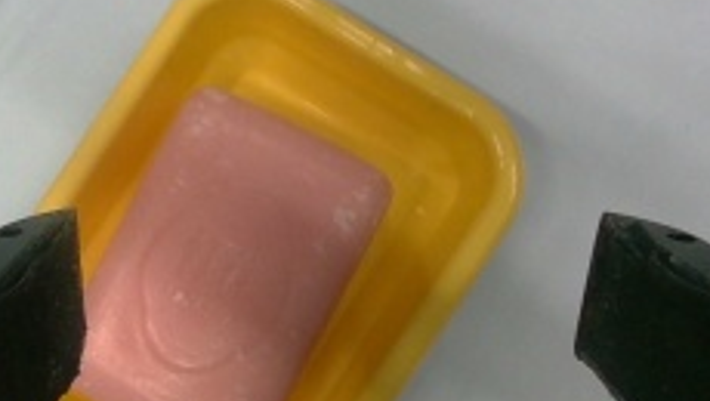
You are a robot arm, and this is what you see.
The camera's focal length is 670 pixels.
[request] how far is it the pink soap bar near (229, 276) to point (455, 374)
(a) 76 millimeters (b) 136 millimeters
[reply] (a)
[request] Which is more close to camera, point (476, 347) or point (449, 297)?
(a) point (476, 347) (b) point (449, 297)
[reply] (b)
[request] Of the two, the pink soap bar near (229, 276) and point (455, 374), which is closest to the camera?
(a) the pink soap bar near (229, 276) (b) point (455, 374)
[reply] (a)
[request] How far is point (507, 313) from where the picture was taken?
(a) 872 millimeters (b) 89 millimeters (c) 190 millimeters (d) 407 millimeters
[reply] (c)
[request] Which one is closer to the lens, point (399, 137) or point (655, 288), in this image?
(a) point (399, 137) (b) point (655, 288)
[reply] (b)
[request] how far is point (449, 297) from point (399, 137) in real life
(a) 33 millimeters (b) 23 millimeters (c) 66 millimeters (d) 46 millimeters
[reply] (d)
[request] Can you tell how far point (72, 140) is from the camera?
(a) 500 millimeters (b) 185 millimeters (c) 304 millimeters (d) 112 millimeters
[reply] (b)
